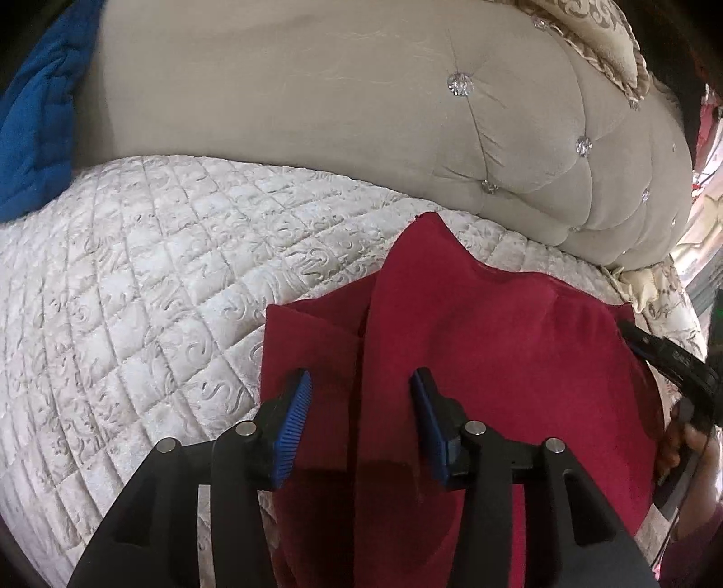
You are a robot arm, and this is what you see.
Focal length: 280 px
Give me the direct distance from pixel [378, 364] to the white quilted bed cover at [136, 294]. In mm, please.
156

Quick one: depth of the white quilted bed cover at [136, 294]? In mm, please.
135

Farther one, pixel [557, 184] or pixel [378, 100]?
pixel [557, 184]

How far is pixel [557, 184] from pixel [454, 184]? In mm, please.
124

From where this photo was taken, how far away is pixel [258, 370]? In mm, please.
135

